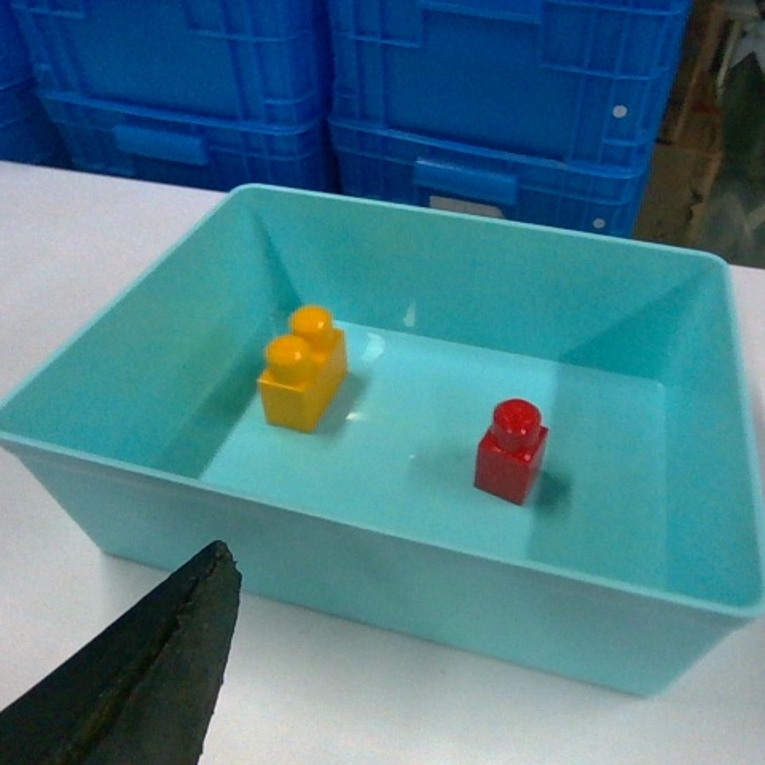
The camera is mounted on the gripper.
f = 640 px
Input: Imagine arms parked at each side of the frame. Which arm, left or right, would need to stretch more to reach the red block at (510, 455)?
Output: left
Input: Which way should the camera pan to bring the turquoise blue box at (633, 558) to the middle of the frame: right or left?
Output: right
